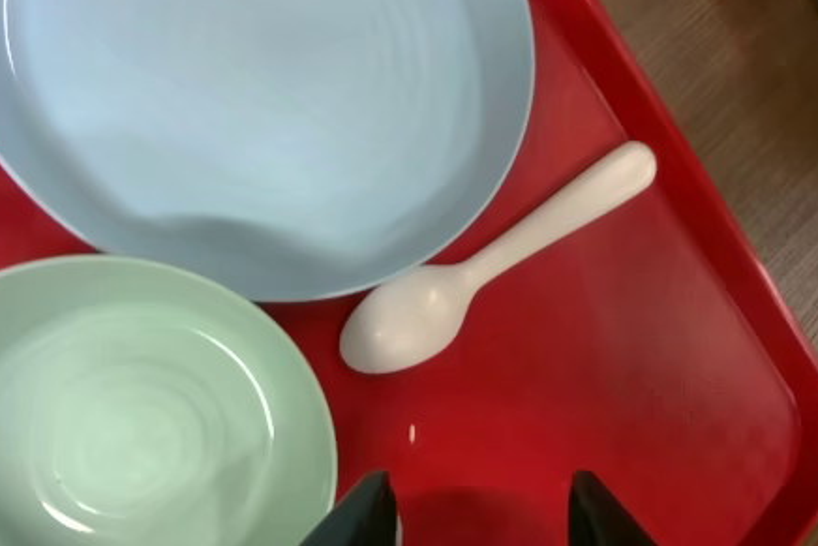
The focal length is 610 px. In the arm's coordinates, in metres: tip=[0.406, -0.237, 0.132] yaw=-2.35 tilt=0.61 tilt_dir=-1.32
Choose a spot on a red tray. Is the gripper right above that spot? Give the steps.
Red tray: at (629, 368)
Where the gripper would land: (357, 395)
Error right in the picture: about 0.120 m
Error up in the picture: about 0.007 m
Picture right, in the arm's axes = (cos(yaw), sin(yaw)) = (cos(-2.35), sin(-2.35)) = (-0.703, -0.711)
Picture up, in the arm's axes = (-sin(yaw), cos(yaw)) = (0.711, -0.703)
Move = error right * picture right + error up * picture up = 0.120 * (-0.703, -0.711) + 0.007 * (0.711, -0.703) = (-0.079, -0.090) m
Target = tip + move = (0.406, -0.237) + (-0.079, -0.090) = (0.327, -0.327) m
Length of the move = sqrt((-0.079)^2 + (-0.090)^2) = 0.120 m
Lined up (within 0.02 m)? 0.120 >= 0.02, so no
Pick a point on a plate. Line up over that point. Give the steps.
Plate: at (250, 104)
Where the gripper would land: (357, 395)
Error right in the picture: about -0.040 m
Error up in the picture: about 0.103 m
Picture right, in the arm's axes = (cos(yaw), sin(yaw)) = (cos(-2.35), sin(-2.35)) = (-0.703, -0.711)
Picture up, in the arm's axes = (-sin(yaw), cos(yaw)) = (0.711, -0.703)
Move = error right * picture right + error up * picture up = -0.040 * (-0.703, -0.711) + 0.103 * (0.711, -0.703) = (0.101, -0.044) m
Target = tip + move = (0.406, -0.237) + (0.101, -0.044) = (0.507, -0.281) m
Length of the move = sqrt(0.101^2 + (-0.044)^2) = 0.110 m
Lined up before the move (within 0.02 m)? 0.110 >= 0.02, so no
